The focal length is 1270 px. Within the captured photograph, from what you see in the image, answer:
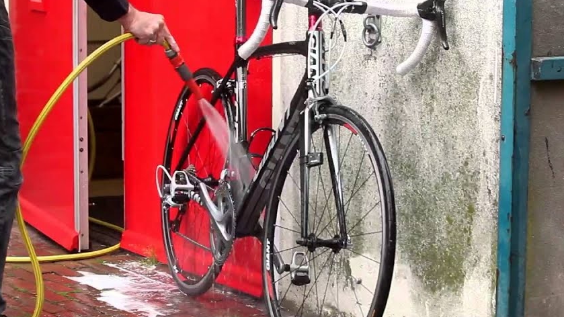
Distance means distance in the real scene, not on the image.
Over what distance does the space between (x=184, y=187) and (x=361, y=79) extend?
104cm

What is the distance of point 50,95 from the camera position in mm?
6888

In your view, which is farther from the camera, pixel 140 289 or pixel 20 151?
pixel 140 289

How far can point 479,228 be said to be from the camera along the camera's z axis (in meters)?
4.39

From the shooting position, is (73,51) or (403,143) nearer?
(403,143)

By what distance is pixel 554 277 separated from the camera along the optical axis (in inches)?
173

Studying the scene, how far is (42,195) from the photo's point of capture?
7.11m

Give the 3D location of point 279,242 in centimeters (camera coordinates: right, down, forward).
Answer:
(-1, 35, 525)

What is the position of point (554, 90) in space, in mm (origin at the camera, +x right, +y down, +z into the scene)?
(917, -230, 4296)

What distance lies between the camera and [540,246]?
14.3 ft

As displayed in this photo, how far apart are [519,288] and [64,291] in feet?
7.53

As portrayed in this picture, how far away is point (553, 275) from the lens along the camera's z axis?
440 centimetres

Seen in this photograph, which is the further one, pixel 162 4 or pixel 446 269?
pixel 162 4

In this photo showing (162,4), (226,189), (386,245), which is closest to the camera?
(386,245)

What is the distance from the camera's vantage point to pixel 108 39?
8627 mm

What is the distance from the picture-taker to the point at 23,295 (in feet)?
18.4

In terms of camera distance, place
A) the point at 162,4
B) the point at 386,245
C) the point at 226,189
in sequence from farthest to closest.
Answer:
the point at 162,4 → the point at 226,189 → the point at 386,245

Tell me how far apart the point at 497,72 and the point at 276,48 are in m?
0.99

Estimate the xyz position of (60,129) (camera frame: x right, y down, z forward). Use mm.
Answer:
(-1189, -157, 6780)

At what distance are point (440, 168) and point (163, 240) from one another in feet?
5.99

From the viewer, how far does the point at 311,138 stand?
442 cm

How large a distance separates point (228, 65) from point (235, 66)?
1.37 ft

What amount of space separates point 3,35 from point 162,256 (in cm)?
206
